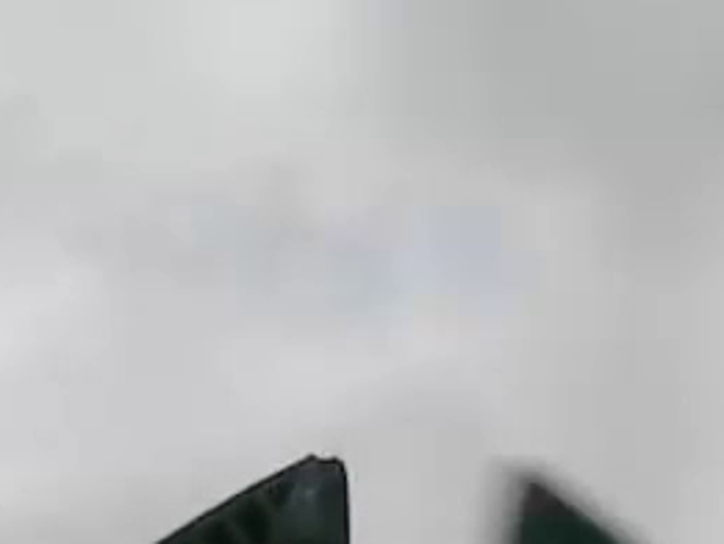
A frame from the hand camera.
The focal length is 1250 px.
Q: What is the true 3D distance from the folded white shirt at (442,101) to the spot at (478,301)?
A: 1.2 in.
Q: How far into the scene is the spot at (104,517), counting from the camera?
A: 7.6 in.
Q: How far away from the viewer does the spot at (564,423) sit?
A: 7.4 in.
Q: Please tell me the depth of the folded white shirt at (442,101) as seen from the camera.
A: 7.0 in.
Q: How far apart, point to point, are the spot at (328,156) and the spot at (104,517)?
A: 2.6 in.
